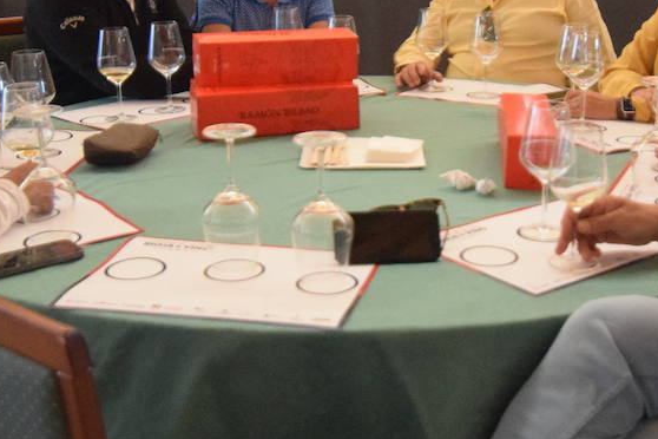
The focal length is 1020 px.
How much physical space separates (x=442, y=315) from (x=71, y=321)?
0.54 meters

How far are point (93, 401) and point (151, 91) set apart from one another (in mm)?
2132

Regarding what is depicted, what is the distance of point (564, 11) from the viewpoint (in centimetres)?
374

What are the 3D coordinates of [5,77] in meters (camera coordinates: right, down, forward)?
(-0.71, -0.31, 2.28)

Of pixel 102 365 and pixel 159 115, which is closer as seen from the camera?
pixel 102 365

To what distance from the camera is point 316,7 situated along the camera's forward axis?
14.0ft

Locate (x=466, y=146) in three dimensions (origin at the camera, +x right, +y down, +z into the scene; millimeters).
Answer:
(329, -174, 2415)

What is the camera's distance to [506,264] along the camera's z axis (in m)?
1.68

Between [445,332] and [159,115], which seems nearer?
[445,332]

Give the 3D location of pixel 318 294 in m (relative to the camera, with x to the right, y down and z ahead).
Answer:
(-0.01, 0.11, 1.56)

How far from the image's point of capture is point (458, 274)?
1.64m

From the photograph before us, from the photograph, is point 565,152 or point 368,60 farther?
point 368,60

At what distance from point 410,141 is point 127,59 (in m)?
0.81

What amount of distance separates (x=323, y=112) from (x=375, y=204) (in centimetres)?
66

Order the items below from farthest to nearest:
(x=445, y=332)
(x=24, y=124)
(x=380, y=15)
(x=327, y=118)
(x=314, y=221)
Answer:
1. (x=380, y=15)
2. (x=327, y=118)
3. (x=24, y=124)
4. (x=314, y=221)
5. (x=445, y=332)

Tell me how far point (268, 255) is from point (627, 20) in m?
4.30

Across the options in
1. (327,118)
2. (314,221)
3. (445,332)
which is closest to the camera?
(445,332)

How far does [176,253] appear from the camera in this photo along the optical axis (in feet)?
5.69

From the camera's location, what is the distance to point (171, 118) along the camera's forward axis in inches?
111

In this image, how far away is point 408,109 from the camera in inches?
114

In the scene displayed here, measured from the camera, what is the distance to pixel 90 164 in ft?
7.58

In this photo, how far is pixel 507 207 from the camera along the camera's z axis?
6.39ft

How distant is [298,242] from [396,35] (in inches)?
162
